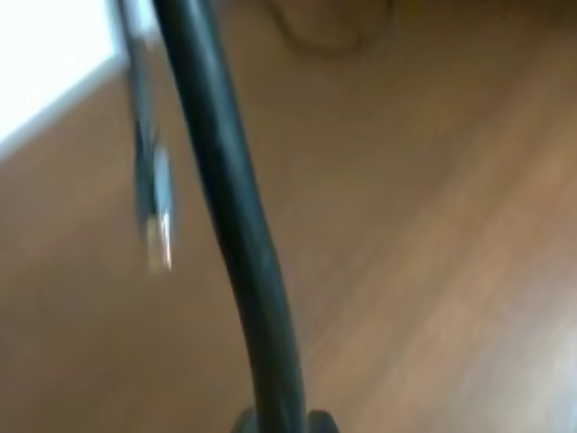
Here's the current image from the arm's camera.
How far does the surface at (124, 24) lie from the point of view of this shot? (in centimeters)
Estimated at 76.0 centimeters.
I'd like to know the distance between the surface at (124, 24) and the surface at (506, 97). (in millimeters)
I get 468 millimeters.
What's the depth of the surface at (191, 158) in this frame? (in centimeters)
67.8 centimeters, roughly.
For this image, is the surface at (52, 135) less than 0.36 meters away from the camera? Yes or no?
no
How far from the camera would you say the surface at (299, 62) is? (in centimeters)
About 77.3 centimeters from the camera.
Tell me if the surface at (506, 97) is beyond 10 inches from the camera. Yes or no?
yes
